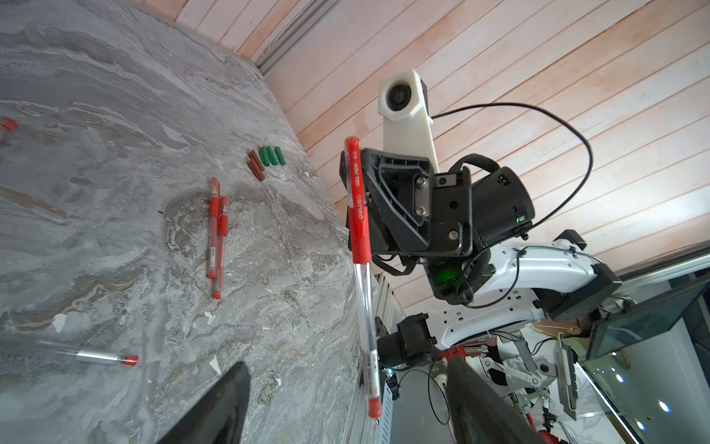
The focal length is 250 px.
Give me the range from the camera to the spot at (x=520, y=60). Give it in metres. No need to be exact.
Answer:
~0.63 m
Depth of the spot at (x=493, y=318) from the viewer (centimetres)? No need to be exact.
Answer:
~45 cm
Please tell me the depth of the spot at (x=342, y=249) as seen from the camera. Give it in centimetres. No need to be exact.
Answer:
~67 cm
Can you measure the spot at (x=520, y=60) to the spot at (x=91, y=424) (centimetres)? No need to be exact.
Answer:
~94 cm
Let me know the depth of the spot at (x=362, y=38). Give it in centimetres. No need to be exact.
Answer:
~70 cm
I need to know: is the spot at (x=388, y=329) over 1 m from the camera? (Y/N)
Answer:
N
